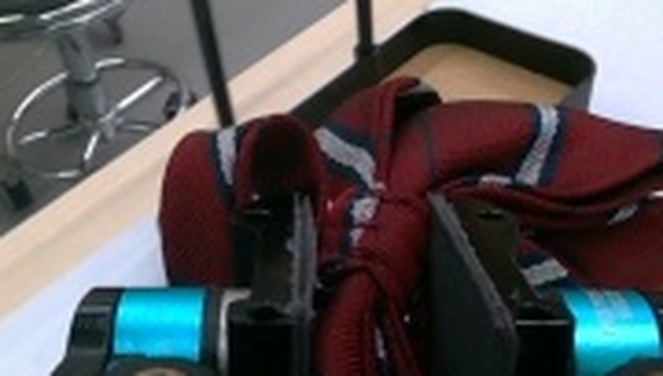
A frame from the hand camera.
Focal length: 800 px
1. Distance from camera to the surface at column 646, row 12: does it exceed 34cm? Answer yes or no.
Yes.
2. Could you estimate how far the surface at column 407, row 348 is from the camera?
Estimated at 9.8cm.
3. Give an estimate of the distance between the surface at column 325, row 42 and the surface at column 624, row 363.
About 43.8cm apart.
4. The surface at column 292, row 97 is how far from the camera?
Roughly 45.2cm from the viewpoint.
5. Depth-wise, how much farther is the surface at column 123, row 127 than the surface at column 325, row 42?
85.3cm.
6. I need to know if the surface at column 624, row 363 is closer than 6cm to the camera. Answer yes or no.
No.
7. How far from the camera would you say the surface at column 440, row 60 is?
Somewhere near 42.1cm.
